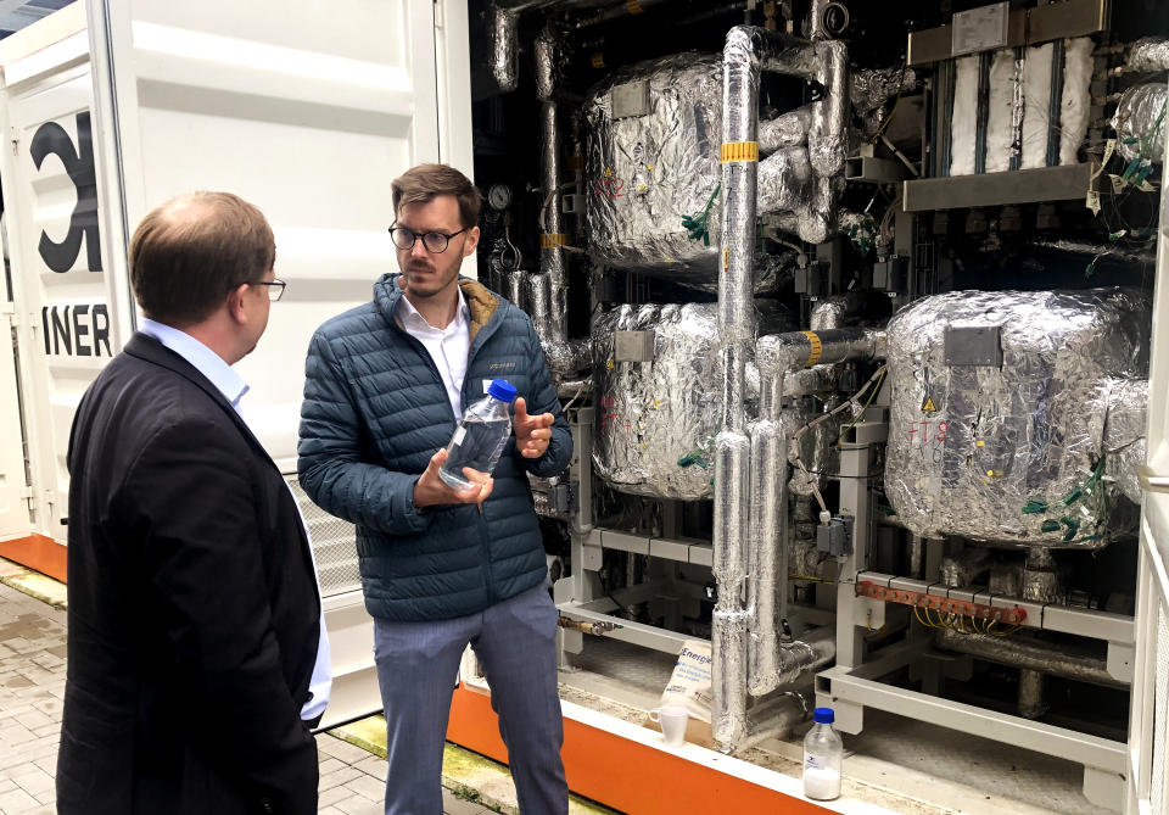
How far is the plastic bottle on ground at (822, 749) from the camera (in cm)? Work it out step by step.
Endpoints: (825, 707), (820, 801)
Actual size ≈ 22.1 cm
Size in the image = sqrt((825 - 820)^2 + (801 - 707)^2) = 94 px
Focal length ≈ 940 px
Depth = focal length * actual size / size in the image = 940 * 22.1 / 94 = 221.0 cm
